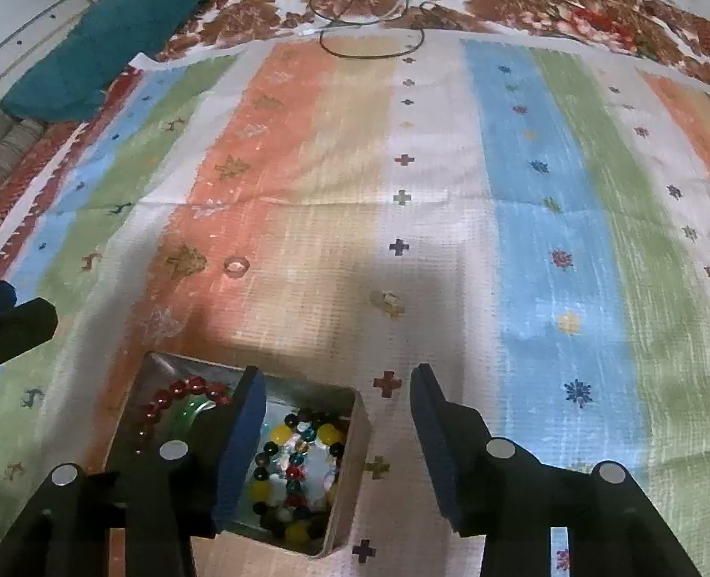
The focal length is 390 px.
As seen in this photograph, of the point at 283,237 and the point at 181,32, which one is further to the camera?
the point at 181,32

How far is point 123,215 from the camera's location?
38.0 centimetres

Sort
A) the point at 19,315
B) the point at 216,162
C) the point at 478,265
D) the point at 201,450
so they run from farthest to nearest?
the point at 216,162, the point at 478,265, the point at 19,315, the point at 201,450

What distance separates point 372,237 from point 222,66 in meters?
0.483

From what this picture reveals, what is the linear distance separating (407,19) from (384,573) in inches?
30.86

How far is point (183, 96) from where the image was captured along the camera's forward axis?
1.706 feet

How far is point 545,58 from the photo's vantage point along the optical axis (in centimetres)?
48.2

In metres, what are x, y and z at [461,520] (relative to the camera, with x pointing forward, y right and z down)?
(0.066, 0.022, 0.047)

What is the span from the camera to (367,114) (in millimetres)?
422

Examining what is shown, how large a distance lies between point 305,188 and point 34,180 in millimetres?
537

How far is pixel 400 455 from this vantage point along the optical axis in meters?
0.227

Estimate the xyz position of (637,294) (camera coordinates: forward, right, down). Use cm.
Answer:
(26.2, 23.9, 0.5)

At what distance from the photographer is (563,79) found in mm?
446

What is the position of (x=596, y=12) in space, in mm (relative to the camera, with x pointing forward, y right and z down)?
(534, 519, -579)

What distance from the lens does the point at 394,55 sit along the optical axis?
497mm

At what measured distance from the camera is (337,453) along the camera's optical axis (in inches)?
8.81

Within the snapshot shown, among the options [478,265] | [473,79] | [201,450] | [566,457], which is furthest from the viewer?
[473,79]

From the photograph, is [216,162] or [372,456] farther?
[216,162]

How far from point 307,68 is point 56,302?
461mm

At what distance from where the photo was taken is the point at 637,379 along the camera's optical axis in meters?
0.226

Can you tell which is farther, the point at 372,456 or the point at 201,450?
the point at 372,456

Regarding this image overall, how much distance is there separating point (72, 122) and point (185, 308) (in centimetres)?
60.8

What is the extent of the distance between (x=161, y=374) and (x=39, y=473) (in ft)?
0.592
